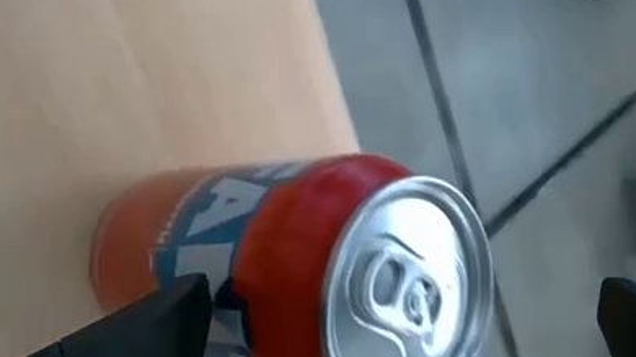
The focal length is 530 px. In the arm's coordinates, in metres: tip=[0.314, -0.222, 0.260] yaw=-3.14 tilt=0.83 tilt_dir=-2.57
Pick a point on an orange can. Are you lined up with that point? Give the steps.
Orange can: pixel (310, 295)
Where the gripper would land if lowered straight down: (409, 293)
Error right in the image: about -0.023 m
Error up in the image: about 0.001 m
Image right, in the arm's axes = (cos(yaw), sin(yaw)) = (cos(-3.14), sin(-3.14)) = (-1.000, -0.002)
Image up, in the arm's axes = (-sin(yaw), cos(yaw)) = (0.002, -1.000)
Move = error right * image right + error up * image up = -0.023 * (-1.000, -0.002) + 0.001 * (0.002, -1.000) = (0.023, -0.001) m
New position = tip + move = (0.314, -0.222) + (0.023, -0.001) = (0.337, -0.223) m
Distance to move = sqrt(0.023^2 + (-0.001)^2) = 0.023 m
Lined up (within 0.02 m)? 0.023 >= 0.02, so no
